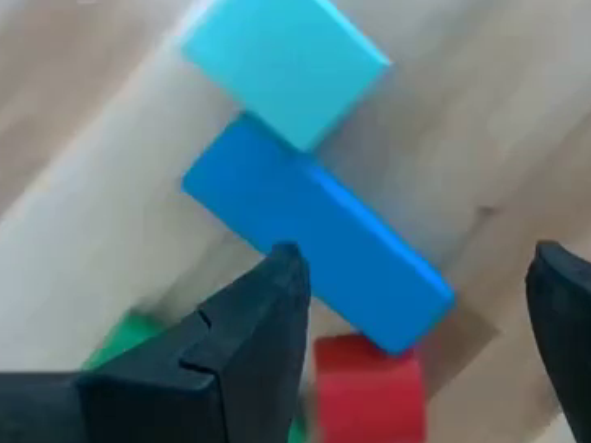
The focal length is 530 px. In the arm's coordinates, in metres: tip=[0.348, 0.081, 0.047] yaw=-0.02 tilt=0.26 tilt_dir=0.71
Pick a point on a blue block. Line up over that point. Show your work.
Blue block: at (256, 181)
Where the gripper would land: (390, 236)
Error right in the image ≈ -0.032 m
Error up in the image ≈ 0.015 m
Image right, in the arm's axes = (cos(yaw), sin(yaw)) = (cos(-0.02), sin(-0.02)) = (1.000, -0.020)
Image up, in the arm's axes = (-sin(yaw), cos(yaw)) = (0.020, 1.000)
Move = error right × image right + error up × image up = -0.032 × (1.000, -0.020) + 0.015 × (0.020, 1.000) = (-0.032, 0.016) m
Goal = tip + move = (0.348, 0.081) + (-0.032, 0.016) = (0.316, 0.097) m
Length of the move = √((-0.032)² + 0.016²) = 0.036 m
Lined up before the move (within 0.02 m)? 0.036 ≥ 0.02, so no
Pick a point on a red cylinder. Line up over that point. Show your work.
Red cylinder: at (368, 381)
Where the gripper would land: (390, 236)
Error right in the image ≈ -0.004 m
Error up in the image ≈ -0.043 m
Image right, in the arm's axes = (cos(yaw), sin(yaw)) = (cos(-0.02), sin(-0.02)) = (1.000, -0.020)
Image up, in the arm's axes = (-sin(yaw), cos(yaw)) = (0.020, 1.000)
Move = error right × image right + error up × image up = -0.004 × (1.000, -0.020) + (-0.043) × (0.020, 1.000) = (-0.005, -0.043) m
Goal = tip + move = (0.348, 0.081) + (-0.005, -0.043) = (0.343, 0.038) m
Length of the move = √((-0.005)² + (-0.043)²) = 0.043 m
Lined up before the move (within 0.02 m)? 0.043 ≥ 0.02, so no
